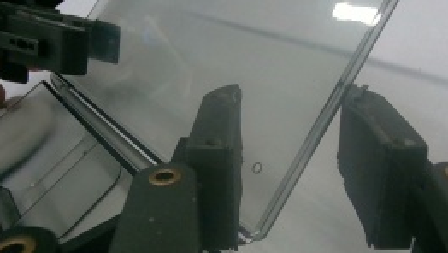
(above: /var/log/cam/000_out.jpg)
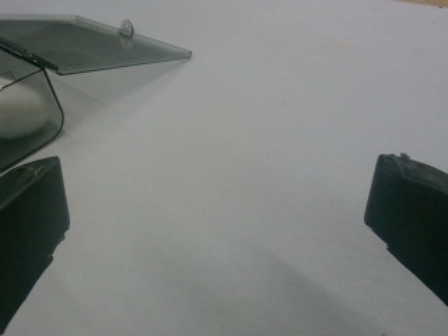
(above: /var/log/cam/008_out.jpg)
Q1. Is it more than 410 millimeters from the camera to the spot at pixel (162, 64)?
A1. no

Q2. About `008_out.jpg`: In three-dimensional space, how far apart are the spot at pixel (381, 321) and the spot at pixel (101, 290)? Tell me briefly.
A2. Just about 107 millimeters.

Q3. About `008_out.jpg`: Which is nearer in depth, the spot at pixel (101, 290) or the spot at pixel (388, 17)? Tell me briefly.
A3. Going with the spot at pixel (101, 290).

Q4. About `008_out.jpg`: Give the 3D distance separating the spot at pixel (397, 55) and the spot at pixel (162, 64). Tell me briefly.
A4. ~192 millimeters

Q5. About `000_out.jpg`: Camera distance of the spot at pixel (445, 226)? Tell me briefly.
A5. Close to 57 millimeters.

